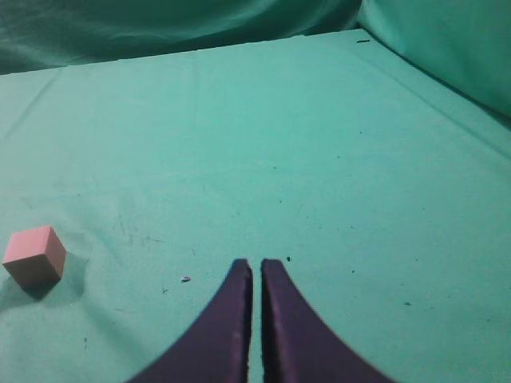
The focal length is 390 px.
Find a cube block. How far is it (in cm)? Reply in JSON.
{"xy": [34, 258], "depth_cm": 28.9}
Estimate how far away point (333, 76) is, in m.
0.530
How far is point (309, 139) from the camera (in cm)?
42.3
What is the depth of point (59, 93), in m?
0.581
